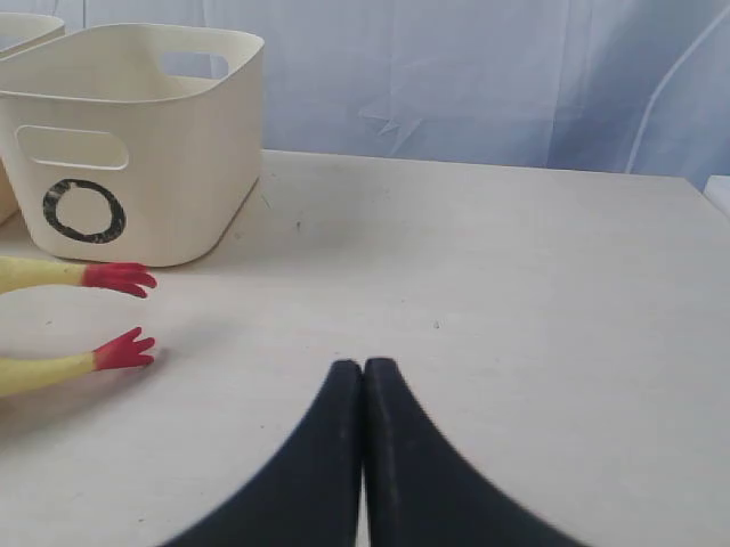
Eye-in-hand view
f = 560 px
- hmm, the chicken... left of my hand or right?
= left
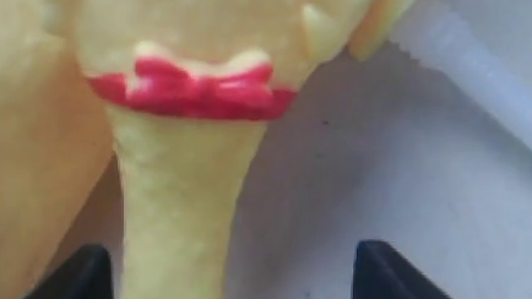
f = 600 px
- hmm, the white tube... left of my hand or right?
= right
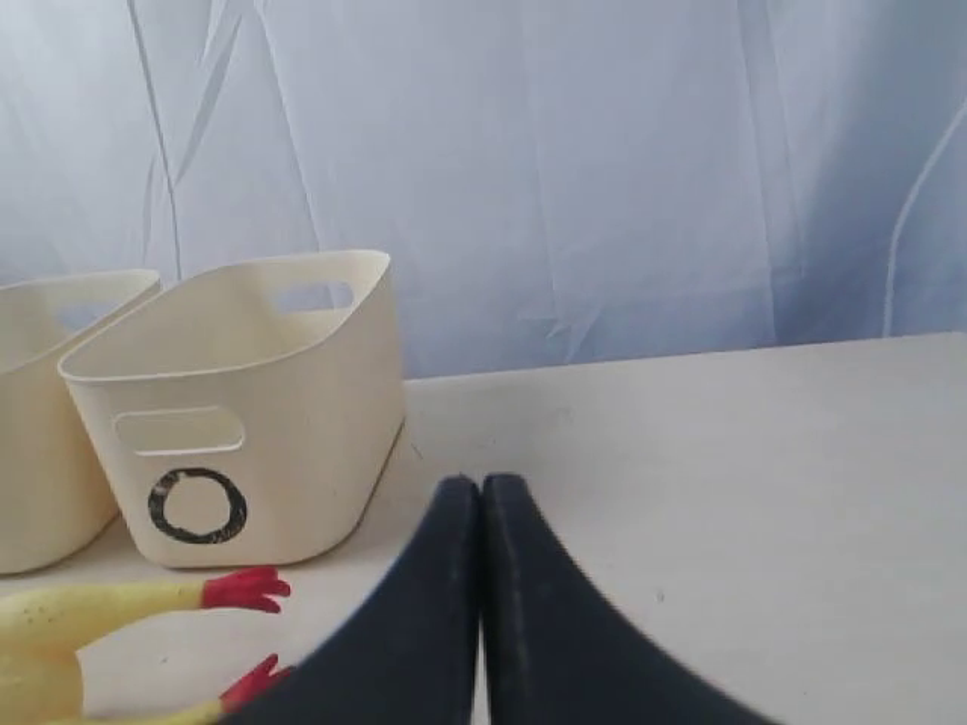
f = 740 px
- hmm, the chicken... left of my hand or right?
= left
